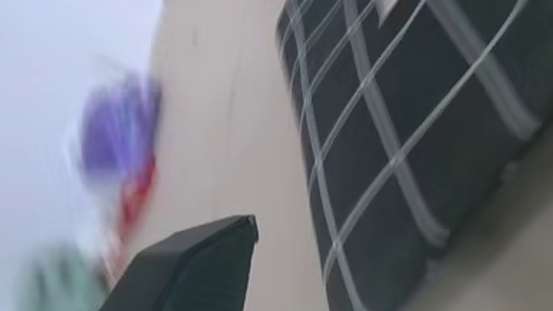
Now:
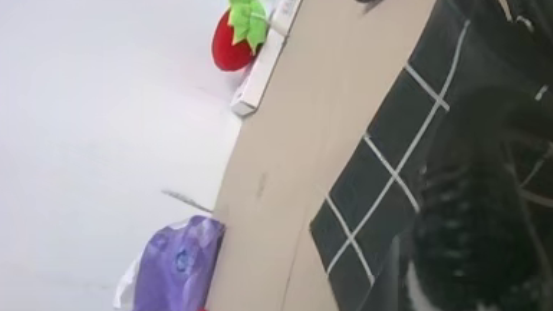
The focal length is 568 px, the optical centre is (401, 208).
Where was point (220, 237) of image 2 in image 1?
[158, 95]
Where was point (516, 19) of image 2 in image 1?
out of view
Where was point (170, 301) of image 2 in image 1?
[117, 154]
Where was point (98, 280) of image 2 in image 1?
[40, 144]
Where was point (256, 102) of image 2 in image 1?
out of view
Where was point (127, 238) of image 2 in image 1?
[62, 104]
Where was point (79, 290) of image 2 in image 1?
[22, 154]
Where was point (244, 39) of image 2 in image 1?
out of view
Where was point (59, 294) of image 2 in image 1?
[3, 158]
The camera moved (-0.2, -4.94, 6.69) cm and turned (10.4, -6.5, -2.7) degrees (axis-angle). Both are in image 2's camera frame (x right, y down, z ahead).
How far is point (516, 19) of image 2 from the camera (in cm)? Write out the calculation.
In image 1: out of view, so can't triangulate
Estimated depth: about 14.5 cm
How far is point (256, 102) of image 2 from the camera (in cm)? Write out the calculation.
In image 1: out of view, so can't triangulate
Estimated depth: about 71.6 cm
